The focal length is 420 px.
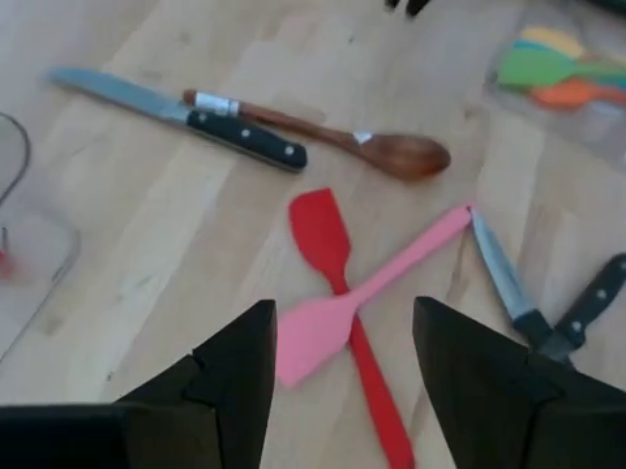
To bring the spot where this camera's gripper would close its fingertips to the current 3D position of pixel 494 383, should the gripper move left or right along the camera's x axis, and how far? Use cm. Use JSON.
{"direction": "right", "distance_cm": 2.2}

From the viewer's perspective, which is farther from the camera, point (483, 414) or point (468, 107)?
point (468, 107)

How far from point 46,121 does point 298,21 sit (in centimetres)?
23.8

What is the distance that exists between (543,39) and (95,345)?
0.482 metres

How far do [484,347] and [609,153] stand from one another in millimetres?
409

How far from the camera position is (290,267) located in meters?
0.303

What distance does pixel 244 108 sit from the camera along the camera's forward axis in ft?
1.123

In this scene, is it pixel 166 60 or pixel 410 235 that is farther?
pixel 166 60

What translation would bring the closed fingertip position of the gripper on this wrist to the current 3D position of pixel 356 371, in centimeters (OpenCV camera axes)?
(2.2, 7.1, 17.1)

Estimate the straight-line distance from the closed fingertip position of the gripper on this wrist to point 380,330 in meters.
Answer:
0.194

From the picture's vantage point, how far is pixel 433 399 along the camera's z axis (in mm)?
93

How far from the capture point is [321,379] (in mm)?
275

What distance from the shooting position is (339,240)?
31.3cm

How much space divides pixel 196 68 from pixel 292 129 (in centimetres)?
10.3

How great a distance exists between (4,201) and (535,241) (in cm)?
40.1

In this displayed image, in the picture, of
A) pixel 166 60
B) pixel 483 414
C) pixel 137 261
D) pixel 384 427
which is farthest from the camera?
pixel 166 60

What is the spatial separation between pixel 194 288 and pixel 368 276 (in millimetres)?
123

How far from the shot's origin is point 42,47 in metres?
0.346

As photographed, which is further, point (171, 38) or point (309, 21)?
point (309, 21)

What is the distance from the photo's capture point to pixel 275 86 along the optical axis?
0.366 metres

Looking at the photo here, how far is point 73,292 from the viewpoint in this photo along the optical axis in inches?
10.74

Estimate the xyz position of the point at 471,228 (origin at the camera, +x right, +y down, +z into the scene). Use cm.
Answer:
(12.5, -0.5, 33.7)

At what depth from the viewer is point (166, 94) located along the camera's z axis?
34.6 cm

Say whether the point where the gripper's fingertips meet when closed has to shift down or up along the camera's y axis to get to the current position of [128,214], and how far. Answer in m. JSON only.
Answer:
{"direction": "up", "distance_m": 0.035}

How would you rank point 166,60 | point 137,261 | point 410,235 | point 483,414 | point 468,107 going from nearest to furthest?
point 483,414, point 137,261, point 410,235, point 166,60, point 468,107

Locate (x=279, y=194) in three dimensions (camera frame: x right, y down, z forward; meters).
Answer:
(-0.026, -0.030, 0.325)

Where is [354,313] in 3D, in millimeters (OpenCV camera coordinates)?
(28, 54, 288)
